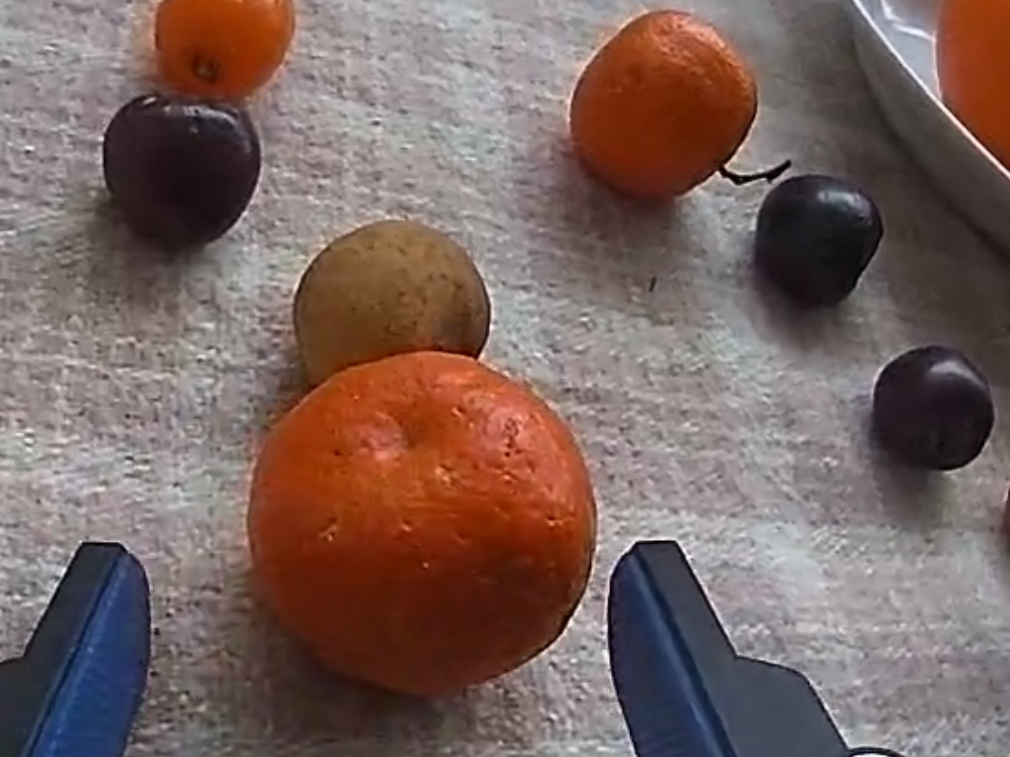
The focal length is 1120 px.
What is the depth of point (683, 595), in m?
0.10
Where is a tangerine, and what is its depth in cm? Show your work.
Location: (659, 100)
Edges: (594, 174), (727, 41)
Size in the image = √((727 − 594)² + (174 − 41)²) = 188 px
Actual size ≈ 3.6 cm
Distance from the camera = focal length × actual size ÷ size in the image = 1120 × 3.6 ÷ 188 = 21.4 cm
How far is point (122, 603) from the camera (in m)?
0.11
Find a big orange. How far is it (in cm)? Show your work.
Location: (417, 495)
Edges: (254, 571), (586, 476)
Size in the image = √((586 − 254)² + (571 − 476)²) = 345 px
Actual size ≈ 3.9 cm
Distance from the camera = focal length × actual size ÷ size in the image = 1120 × 3.9 ÷ 345 = 12.7 cm
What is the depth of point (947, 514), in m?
0.20
